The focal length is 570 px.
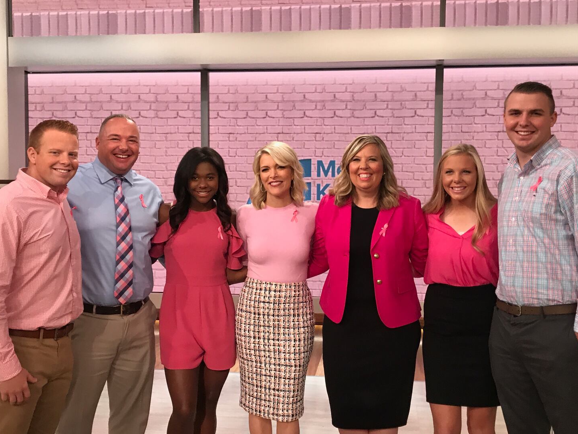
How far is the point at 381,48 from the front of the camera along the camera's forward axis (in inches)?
214

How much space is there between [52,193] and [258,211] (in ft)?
3.02

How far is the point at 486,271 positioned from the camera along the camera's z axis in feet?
7.75

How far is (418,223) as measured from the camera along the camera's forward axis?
254 cm

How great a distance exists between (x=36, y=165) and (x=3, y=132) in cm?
440

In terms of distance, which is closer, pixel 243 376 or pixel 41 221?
pixel 41 221

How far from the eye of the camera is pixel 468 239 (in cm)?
238

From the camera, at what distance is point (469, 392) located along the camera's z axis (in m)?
2.40

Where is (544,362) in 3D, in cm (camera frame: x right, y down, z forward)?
(95, 54, 211)

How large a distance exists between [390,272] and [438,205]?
14.9 inches

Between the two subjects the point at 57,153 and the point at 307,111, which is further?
the point at 307,111

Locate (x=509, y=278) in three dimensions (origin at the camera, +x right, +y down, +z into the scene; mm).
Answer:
(851, 239, 2189)

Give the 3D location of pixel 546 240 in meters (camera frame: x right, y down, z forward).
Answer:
(0.96, 0.09, 2.12)

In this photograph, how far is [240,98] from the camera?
20.2 feet

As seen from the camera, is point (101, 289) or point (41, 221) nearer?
point (41, 221)

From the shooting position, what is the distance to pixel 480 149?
5.86 metres

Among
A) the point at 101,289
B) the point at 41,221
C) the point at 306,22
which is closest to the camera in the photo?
the point at 41,221

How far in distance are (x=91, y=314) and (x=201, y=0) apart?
14.2 feet

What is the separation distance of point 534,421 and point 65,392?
1.86m

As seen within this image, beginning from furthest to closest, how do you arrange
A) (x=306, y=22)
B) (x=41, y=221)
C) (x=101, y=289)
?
(x=306, y=22), (x=101, y=289), (x=41, y=221)

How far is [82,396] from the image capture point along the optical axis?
2505mm

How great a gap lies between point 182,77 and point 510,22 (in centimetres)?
337

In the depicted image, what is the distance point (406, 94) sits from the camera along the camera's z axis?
5889mm
